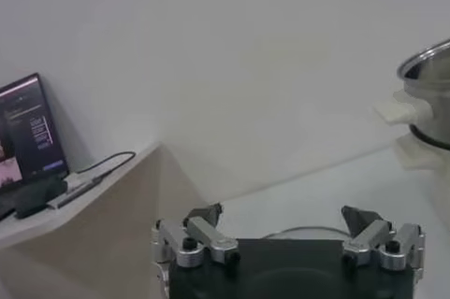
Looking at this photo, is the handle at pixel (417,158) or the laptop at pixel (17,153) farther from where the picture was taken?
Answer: the laptop
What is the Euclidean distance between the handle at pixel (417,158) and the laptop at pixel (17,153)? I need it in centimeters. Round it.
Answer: 84 cm
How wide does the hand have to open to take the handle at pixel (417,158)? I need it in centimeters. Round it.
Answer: 4 cm
